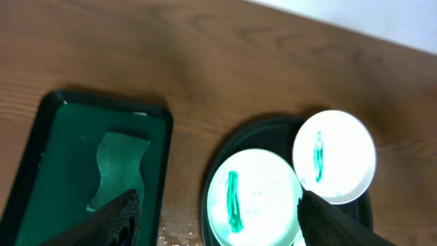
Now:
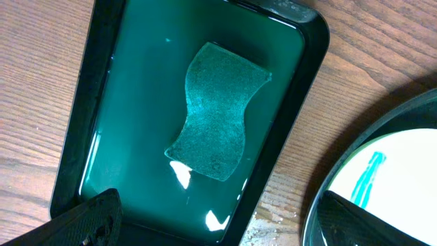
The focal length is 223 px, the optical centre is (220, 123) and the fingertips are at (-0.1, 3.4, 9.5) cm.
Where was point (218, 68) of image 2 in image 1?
[116, 144]
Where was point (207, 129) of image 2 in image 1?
[115, 183]
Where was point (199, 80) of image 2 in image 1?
[105, 154]
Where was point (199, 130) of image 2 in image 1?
[110, 185]
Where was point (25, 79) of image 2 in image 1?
out of view
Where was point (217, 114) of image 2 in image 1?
[121, 171]
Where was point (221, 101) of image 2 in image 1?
[122, 163]
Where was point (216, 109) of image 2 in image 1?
[120, 169]
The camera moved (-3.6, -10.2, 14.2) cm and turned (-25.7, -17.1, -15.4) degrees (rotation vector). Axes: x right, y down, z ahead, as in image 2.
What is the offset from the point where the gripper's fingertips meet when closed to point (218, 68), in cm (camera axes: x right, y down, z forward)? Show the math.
Same point in image 1: (116, 144)
Lens distortion: small
Without the rotation = (116, 144) rotated by (25.7, 17.1, 15.4) degrees = (196, 23)
Disparity in y = 23 - 68 = -45 px
Pixels from centre = 23 - 123 = -100 px
Depth = (focal length * move down - pixels from centre * move ahead) / disparity = (223 * (-10.2) - (-100) * 14.2) / (-45) = (-2274.6 - (-1420)) / (-45) = -854.6 / (-45) = 19.0 cm
Right of the camera = (x - centre x) * depth / focal length = (218 - 220) * 19.0 / 223 = -0.2 cm
Down from the camera = (y - centre y) * depth / focal length = (68 - 123) * 19.0 / 223 = -4.7 cm
Offset = (right, down, depth) - fingertips = (-0.2, -4.7, 19.0) - (-0.1, 3.4, 9.5) = (-0.1, -8.1, 9.5) cm
Between the fingers? no
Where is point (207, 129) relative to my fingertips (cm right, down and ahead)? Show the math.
Same point in image 1: (115, 183)
Lens distortion: small
Without the rotation = (115, 183) rotated by (25.7, 17.1, 15.4) degrees = (190, 62)
Disparity in y = 62 - 129 = -67 px
Pixels from centre = 62 - 123 = -61 px
Depth = (focal length * move down - pixels from centre * move ahead) / disparity = (223 * (-10.2) - (-61) * 14.2) / (-67) = (-2274.6 - (-866.2)) / (-67) = -1408.4 / (-67) = 21.0 cm
Right of the camera = (x - centre x) * depth / focal length = (207 - 220) * 21.0 / 223 = -1.2 cm
Down from the camera = (y - centre y) * depth / focal length = (129 - 123) * 21.0 / 223 = 0.6 cm
Offset = (right, down, depth) - fingertips = (-1.2, 0.6, 21.0) - (-0.1, 3.4, 9.5) = (-1.1, -2.8, 11.5) cm
Between the fingers? no
